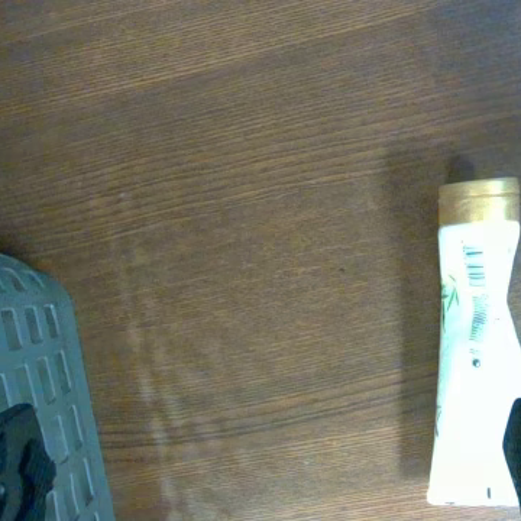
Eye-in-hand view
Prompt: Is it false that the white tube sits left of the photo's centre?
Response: yes

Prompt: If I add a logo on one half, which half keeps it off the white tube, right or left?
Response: left

